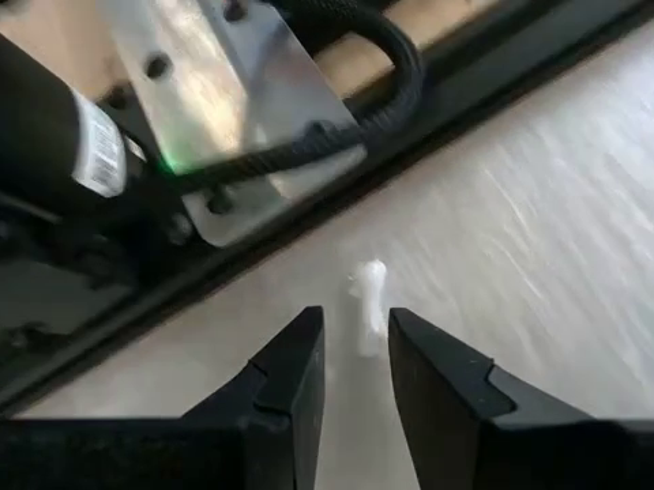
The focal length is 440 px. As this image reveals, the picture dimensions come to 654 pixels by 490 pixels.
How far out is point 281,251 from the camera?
0.136 m

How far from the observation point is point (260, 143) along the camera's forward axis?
0.400ft

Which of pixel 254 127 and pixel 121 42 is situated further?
pixel 121 42

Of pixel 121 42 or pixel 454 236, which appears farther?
pixel 121 42

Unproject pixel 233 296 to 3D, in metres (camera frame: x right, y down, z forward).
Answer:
(-0.029, 0.016, 0.137)

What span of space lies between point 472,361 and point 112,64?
0.582ft

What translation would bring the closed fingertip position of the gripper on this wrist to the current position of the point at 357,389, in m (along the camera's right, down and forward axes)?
(0.001, 0.020, 0.011)

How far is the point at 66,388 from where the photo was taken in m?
0.143

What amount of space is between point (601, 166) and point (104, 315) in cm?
14.4

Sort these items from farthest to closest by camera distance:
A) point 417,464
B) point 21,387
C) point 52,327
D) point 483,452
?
point 21,387, point 52,327, point 417,464, point 483,452

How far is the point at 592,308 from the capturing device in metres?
0.112

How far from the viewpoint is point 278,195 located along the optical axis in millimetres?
117

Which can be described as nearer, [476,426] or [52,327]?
[476,426]

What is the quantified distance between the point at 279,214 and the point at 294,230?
13 mm

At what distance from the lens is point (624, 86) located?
124mm

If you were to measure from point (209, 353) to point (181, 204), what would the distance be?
0.046 metres

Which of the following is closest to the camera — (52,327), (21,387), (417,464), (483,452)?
(483,452)

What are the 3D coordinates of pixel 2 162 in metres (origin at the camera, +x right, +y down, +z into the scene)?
(-0.062, -0.016, 0.082)

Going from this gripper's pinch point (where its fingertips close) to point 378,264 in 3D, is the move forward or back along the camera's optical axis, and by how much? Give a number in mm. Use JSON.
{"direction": "forward", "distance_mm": 19}

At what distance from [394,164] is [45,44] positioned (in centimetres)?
17.2

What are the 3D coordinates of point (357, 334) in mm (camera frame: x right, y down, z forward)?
(9, 25, 125)

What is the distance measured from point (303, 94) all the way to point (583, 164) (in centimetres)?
7.9

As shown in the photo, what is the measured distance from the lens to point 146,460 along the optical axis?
0.035m

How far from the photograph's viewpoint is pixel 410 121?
0.119 m

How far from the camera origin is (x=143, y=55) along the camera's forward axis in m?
0.143

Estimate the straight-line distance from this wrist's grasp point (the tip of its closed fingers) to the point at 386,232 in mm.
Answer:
33

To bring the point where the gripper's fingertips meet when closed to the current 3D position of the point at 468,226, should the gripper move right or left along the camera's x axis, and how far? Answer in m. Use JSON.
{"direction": "right", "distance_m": 0.032}
